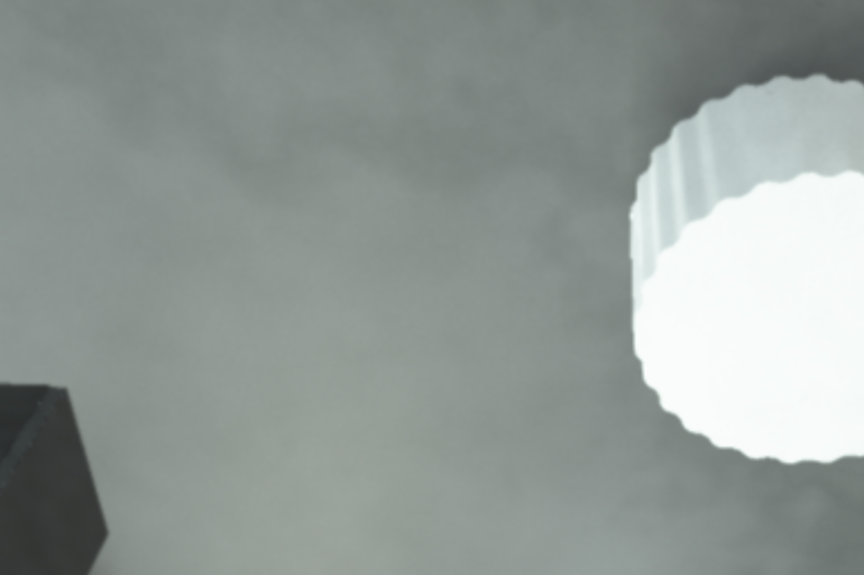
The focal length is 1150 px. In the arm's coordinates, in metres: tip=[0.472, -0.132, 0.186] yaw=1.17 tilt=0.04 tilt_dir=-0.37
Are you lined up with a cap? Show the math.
Cap: at (809, 272)
Going straight down, the gripper lands at: (543, 102)
Offset right in the image ≈ 0.042 m
Offset up in the image ≈ -0.013 m
Image right, in the arm's axes = (cos(yaw), sin(yaw)) = (cos(1.17), sin(1.17)) = (0.390, 0.921)
Image up, in the arm's axes = (-sin(yaw), cos(yaw)) = (-0.921, 0.390)
Move = offset right × image right + offset up × image up = 0.042 × (0.390, 0.921) + (-0.013) × (-0.921, 0.390) = (0.028, 0.034) m
Target = tip + move = (0.472, -0.132) + (0.028, 0.034) = (0.500, -0.098) m
Distance to move = √(0.028² + 0.034²) = 0.044 m
Lined up (within 0.02 m)? 0.044 ≥ 0.02, so no
